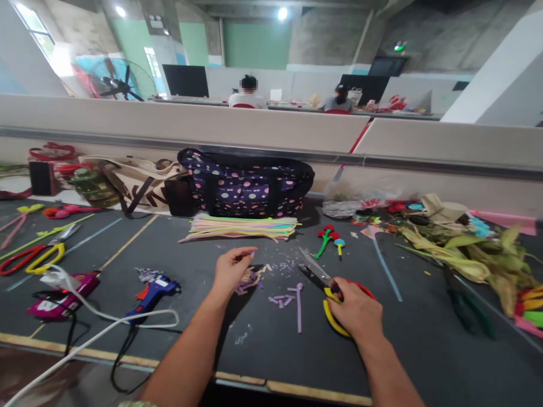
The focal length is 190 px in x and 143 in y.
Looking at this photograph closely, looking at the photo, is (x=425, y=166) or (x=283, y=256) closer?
(x=283, y=256)

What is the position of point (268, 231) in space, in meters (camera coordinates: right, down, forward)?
(-0.011, 0.108, 0.562)

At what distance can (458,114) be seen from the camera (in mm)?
1852

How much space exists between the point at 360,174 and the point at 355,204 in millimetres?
138

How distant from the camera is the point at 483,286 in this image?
0.50 m

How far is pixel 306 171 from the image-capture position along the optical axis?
0.54 metres

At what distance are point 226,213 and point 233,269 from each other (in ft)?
0.97

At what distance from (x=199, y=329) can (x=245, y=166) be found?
0.48 meters

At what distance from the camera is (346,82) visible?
9.488 feet

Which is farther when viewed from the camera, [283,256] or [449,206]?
[449,206]

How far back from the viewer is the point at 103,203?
2.224ft

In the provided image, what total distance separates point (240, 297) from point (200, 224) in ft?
0.90

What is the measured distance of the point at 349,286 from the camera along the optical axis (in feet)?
1.32

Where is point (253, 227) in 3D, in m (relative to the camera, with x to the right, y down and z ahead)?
(-0.055, 0.095, 0.565)

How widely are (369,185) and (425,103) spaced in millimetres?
3523

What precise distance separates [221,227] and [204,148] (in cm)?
35.3

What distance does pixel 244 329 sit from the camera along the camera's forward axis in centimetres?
36.5

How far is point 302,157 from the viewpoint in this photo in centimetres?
59.6

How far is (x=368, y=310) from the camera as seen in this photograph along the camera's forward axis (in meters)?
0.36

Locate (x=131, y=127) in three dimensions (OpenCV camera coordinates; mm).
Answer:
(-415, -297, 537)
